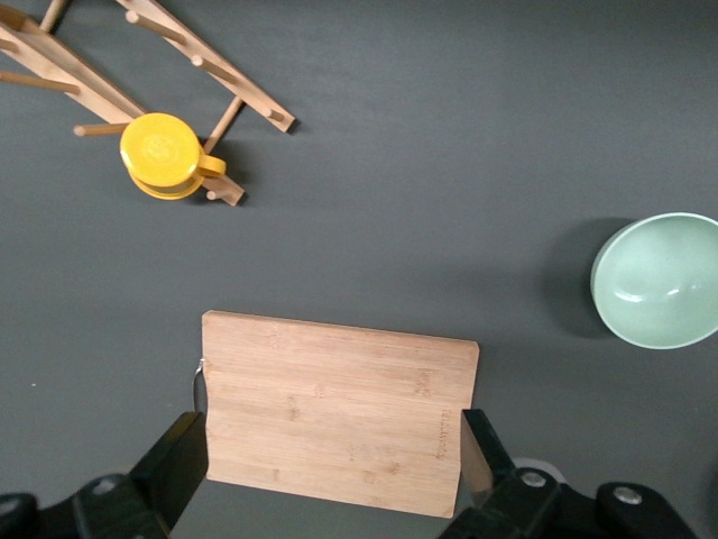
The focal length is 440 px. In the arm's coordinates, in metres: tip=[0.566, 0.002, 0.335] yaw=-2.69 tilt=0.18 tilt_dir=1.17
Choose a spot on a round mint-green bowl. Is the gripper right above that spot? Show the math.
Round mint-green bowl: at (654, 275)
Spot straight below the gripper: (394, 266)
Gap right in the picture ≈ 0.276 m
Gap up in the picture ≈ -0.007 m
Picture right, in the arm's axes = (cos(yaw), sin(yaw)) = (cos(-2.69), sin(-2.69)) = (-0.900, -0.436)
Picture up, in the arm's axes = (-sin(yaw), cos(yaw)) = (0.436, -0.900)
Move = gap right × picture right + gap up × picture up = 0.276 × (-0.900, -0.436) + (-0.007) × (0.436, -0.900) = (-0.251, -0.114) m
Target = tip + move = (0.566, 0.002) + (-0.251, -0.114) = (0.315, -0.112) m
Distance to move = √((-0.251)² + (-0.114)²) = 0.276 m
Lined up (within 0.02 m)? 0.276 ≥ 0.02, so no
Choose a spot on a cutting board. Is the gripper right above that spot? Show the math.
Cutting board: at (330, 412)
Spot straight below the gripper: (394, 266)
Gap right in the picture ≈ -0.079 m
Gap up in the picture ≈ -0.181 m
Picture right, in the arm's axes = (cos(yaw), sin(yaw)) = (cos(-2.69), sin(-2.69)) = (-0.900, -0.436)
Picture up, in the arm's axes = (-sin(yaw), cos(yaw)) = (0.436, -0.900)
Move = gap right × picture right + gap up × picture up = -0.079 × (-0.900, -0.436) + (-0.181) × (0.436, -0.900) = (-0.008, 0.197) m
Target = tip + move = (0.566, 0.002) + (-0.008, 0.197) = (0.558, 0.199) m
Distance to move = √((-0.008)² + 0.197²) = 0.197 m
Lined up (within 0.02 m)? 0.197 ≥ 0.02, so no
